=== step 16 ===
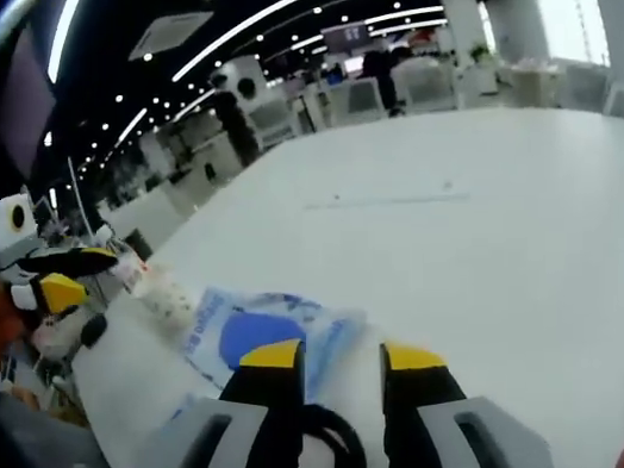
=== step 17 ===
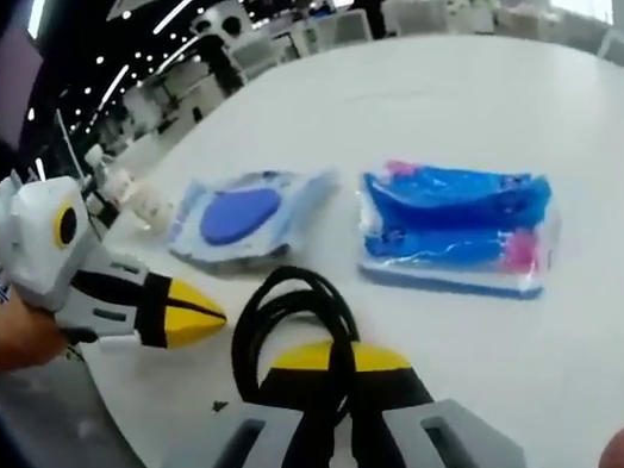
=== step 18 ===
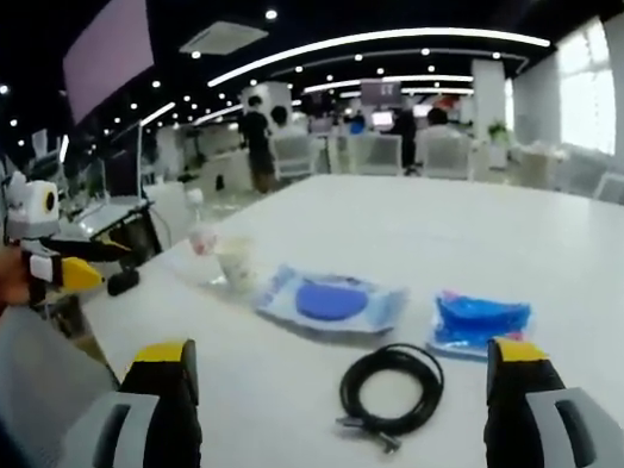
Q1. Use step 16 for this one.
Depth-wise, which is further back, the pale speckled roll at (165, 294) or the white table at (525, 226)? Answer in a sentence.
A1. I'd go with the pale speckled roll.

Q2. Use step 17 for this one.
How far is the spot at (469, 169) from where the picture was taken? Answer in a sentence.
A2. I'd say 0.190 m.

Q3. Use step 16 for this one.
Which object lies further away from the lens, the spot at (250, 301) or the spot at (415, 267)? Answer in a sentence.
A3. The more distant is the spot at (250, 301).

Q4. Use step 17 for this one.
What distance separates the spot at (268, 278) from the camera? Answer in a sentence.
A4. That's 0.174 m.

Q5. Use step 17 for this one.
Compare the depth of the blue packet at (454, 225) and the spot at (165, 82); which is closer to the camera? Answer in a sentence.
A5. That would be the blue packet at (454, 225).

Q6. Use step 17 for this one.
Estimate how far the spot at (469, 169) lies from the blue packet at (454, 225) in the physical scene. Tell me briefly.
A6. About 0.085 m, straight-line.

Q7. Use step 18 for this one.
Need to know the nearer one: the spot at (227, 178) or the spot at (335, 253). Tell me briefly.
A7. Closer: the spot at (335, 253)

